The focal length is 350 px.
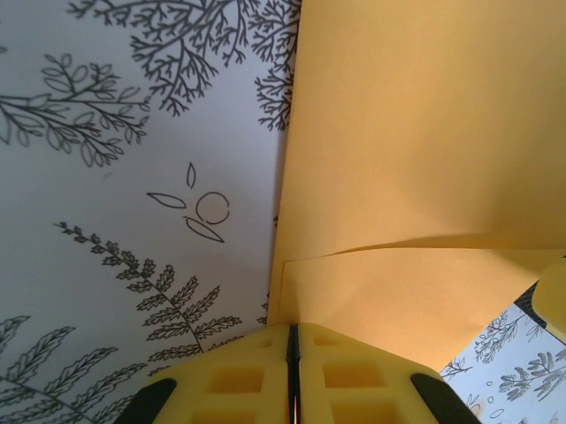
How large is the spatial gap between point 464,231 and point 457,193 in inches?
0.59

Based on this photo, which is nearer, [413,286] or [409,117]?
[409,117]

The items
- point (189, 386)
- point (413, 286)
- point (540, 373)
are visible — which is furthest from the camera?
point (540, 373)

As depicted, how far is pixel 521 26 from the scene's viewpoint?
0.307 ft

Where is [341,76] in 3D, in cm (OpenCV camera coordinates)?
(1.3, -3.1, 7.7)

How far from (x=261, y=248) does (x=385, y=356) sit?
3.6 cm

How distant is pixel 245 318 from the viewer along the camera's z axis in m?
0.086

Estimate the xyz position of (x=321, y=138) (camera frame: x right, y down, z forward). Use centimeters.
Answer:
(0.8, -1.7, 8.0)

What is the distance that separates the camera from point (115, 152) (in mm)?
63

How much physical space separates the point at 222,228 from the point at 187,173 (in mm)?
15

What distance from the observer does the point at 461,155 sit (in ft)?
0.328

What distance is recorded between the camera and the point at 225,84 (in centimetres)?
6.9

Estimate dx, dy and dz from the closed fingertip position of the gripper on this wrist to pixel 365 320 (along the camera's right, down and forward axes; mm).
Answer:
(22, -2, 10)

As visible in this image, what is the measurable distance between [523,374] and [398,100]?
0.543ft

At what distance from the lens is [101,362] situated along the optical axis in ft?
0.237

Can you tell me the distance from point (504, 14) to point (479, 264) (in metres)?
0.076

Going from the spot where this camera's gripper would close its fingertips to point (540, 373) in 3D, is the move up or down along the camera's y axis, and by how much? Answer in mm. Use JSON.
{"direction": "down", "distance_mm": 51}

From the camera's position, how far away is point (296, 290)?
0.292 ft

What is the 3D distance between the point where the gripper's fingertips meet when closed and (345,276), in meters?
0.022

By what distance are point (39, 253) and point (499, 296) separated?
14.2cm

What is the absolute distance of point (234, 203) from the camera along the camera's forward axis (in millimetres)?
76

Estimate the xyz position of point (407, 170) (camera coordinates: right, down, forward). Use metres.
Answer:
(0.033, -0.011, 0.093)

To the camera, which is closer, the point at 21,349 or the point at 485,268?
the point at 21,349

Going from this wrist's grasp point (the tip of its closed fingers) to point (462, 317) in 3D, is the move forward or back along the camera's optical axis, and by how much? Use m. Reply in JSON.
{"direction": "forward", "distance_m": 0.031}

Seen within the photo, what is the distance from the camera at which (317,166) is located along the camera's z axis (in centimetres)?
8.2

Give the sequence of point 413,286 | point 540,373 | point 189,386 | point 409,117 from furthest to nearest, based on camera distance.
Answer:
point 540,373
point 413,286
point 409,117
point 189,386

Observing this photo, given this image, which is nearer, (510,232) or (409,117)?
(409,117)
